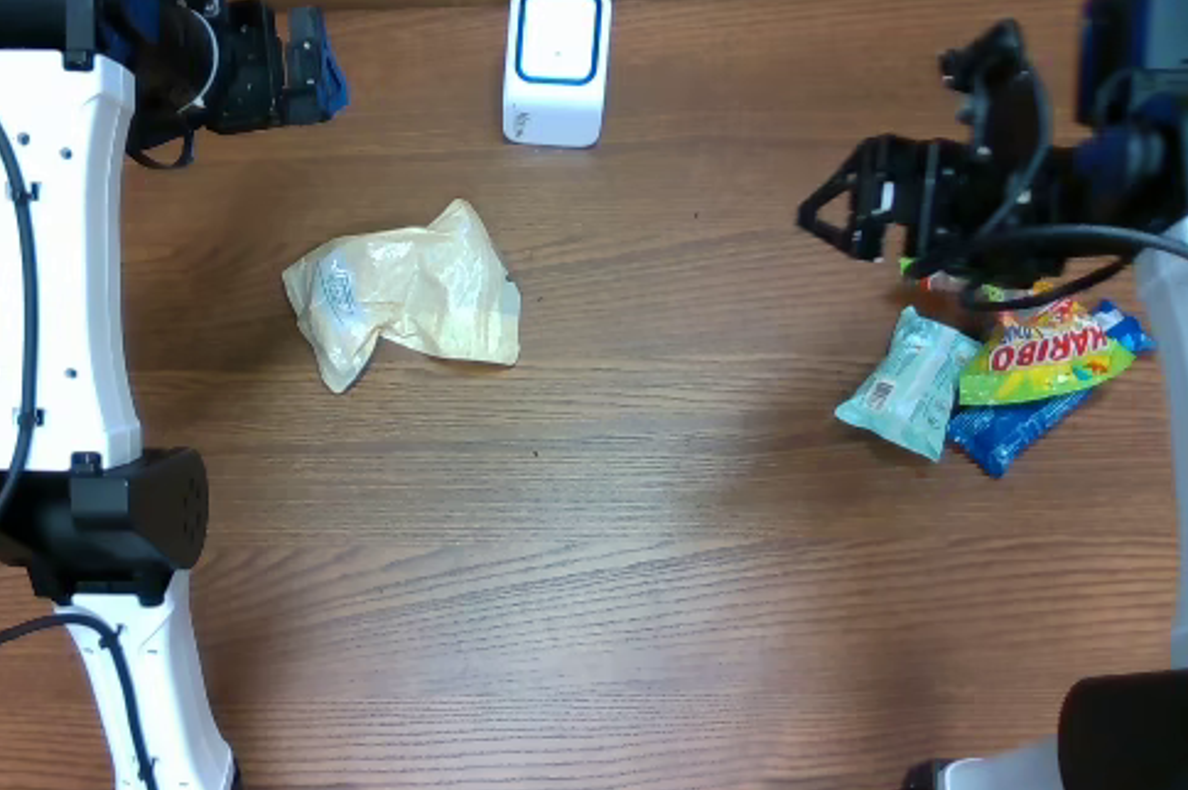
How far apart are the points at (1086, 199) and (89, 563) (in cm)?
49.6
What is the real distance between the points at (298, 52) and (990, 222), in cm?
39.2
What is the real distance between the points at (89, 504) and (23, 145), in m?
0.15
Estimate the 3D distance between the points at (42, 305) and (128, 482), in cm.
8.3
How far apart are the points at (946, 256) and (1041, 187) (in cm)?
6.1
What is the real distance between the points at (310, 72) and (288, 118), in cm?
3.0
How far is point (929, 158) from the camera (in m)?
0.60
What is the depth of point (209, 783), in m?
0.67
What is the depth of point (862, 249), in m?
0.62
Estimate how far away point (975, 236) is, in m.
0.60
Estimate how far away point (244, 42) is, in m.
0.63
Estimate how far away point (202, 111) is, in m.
0.63
